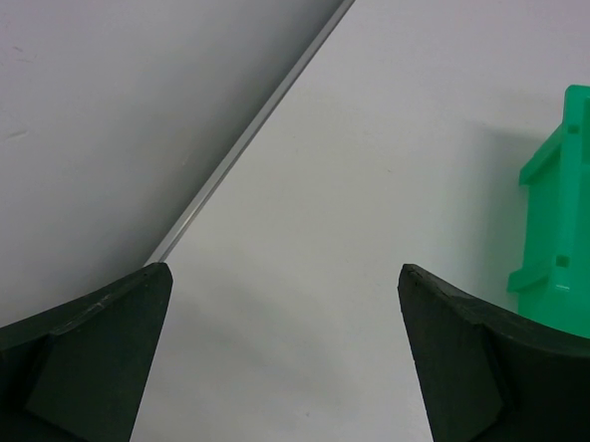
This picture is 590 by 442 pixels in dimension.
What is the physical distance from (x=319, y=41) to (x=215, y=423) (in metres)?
0.374

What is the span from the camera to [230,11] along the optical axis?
0.398 metres

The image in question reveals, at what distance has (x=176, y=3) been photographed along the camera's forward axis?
1.115ft

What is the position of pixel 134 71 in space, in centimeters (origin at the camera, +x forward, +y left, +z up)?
(33.8, 13.9, 13.0)

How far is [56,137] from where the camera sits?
308 mm

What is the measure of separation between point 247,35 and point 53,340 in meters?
0.425

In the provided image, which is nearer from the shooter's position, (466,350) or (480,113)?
(466,350)

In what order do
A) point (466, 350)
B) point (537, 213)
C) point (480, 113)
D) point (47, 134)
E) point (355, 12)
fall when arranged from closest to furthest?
point (466, 350) < point (537, 213) < point (47, 134) < point (480, 113) < point (355, 12)

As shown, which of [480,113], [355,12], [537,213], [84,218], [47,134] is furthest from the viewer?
[355,12]

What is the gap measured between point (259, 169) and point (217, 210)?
52 mm

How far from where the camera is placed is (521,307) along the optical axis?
268mm

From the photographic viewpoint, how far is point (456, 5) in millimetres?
390

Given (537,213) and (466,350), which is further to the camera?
(537,213)

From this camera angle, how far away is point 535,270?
236mm

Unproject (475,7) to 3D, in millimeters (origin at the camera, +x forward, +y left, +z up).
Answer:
(385, -180, 212)

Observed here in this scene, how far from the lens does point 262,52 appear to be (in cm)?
47.2

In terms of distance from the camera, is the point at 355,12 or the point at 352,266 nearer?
the point at 352,266

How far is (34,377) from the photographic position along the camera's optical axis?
7.4 cm

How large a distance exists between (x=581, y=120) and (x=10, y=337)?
30.0 centimetres

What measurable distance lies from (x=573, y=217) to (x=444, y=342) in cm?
17.1

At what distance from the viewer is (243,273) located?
319 millimetres

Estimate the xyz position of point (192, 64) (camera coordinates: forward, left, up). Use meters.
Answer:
(0.390, 0.102, 0.156)

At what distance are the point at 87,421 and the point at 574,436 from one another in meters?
0.099
